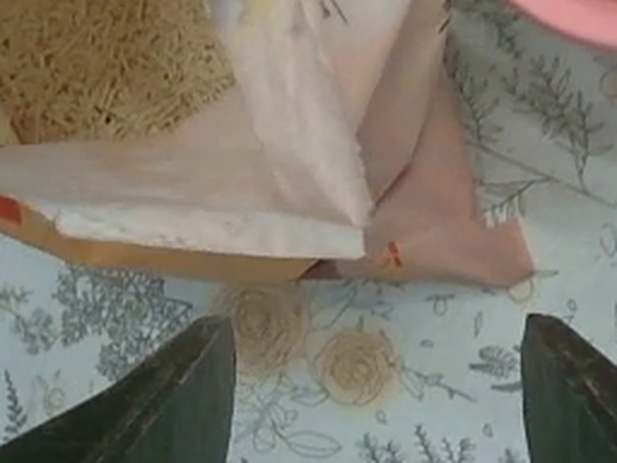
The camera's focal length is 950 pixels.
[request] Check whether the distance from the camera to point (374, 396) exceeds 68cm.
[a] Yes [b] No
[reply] [b] No
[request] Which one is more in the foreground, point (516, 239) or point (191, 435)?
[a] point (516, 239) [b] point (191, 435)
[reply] [b] point (191, 435)
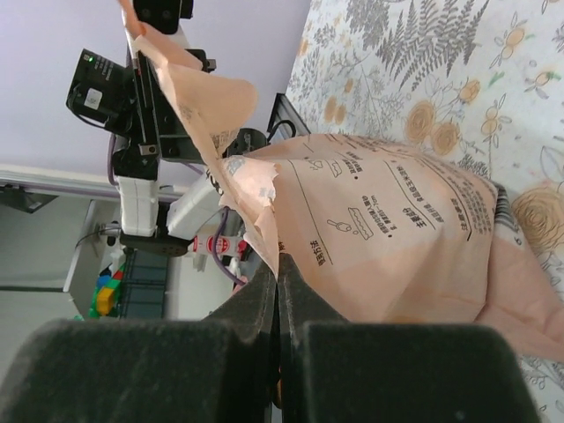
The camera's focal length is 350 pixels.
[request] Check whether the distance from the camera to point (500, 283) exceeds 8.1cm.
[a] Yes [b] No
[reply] [a] Yes
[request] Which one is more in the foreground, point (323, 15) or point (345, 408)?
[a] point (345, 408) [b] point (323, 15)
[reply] [a] point (345, 408)
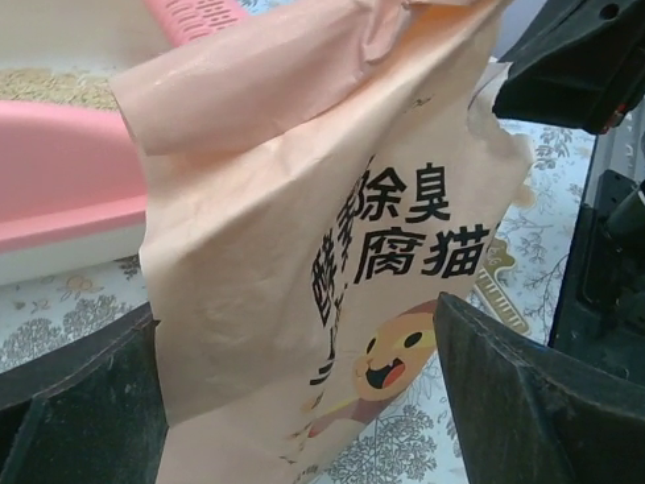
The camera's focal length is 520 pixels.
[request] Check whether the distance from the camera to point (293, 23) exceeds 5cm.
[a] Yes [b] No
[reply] [a] Yes
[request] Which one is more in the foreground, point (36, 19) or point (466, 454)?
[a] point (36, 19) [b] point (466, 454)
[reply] [b] point (466, 454)
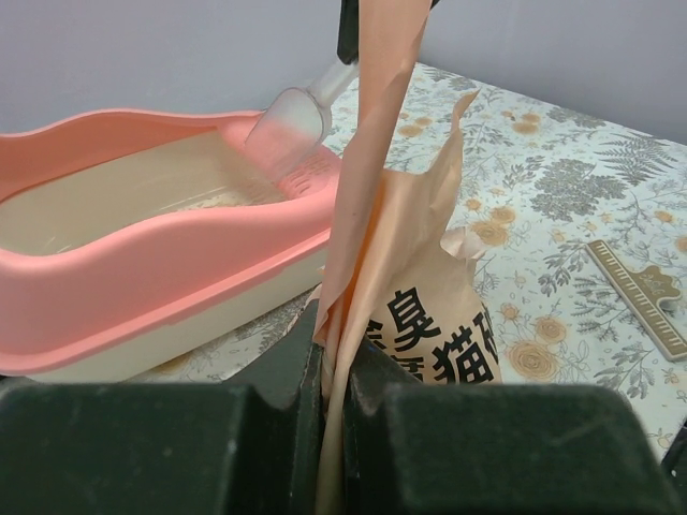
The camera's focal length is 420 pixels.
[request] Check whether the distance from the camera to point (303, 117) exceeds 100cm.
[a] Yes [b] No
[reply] [b] No
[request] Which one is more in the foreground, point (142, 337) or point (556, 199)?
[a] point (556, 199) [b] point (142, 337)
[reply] [b] point (142, 337)
